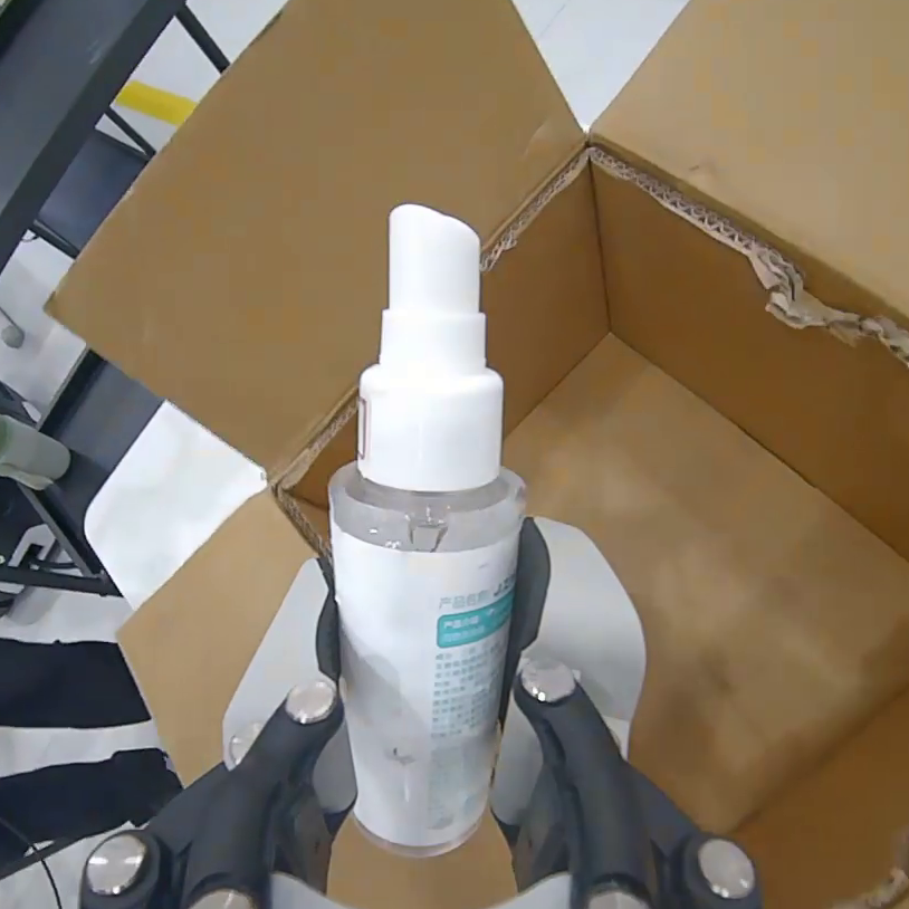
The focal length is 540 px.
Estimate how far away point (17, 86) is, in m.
0.55
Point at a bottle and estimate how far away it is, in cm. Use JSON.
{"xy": [429, 513], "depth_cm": 9.5}
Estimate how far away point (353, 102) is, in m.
0.20
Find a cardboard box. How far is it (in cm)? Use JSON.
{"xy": [831, 328], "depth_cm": 20.8}
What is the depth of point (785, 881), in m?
0.23
